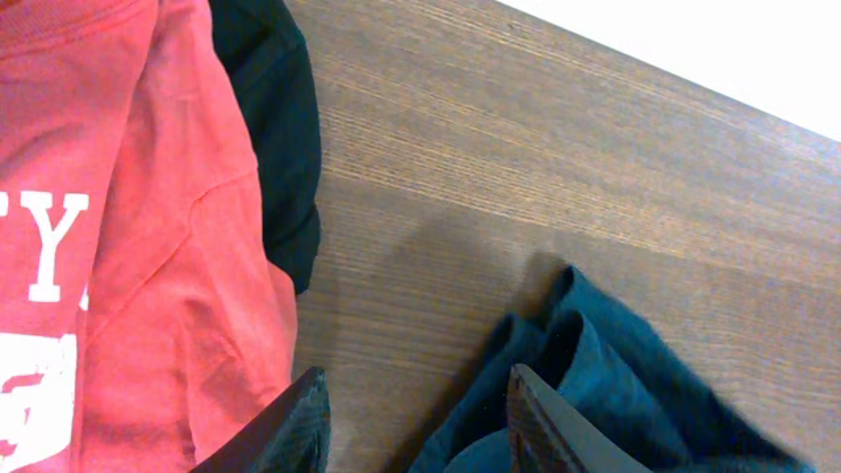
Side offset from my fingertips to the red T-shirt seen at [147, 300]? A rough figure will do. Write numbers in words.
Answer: Left twelve centimetres.
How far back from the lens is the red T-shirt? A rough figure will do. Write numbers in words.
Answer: Nineteen centimetres.
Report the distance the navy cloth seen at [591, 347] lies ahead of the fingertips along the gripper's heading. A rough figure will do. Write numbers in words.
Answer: Fourteen centimetres.
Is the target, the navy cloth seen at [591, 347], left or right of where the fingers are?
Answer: Right.
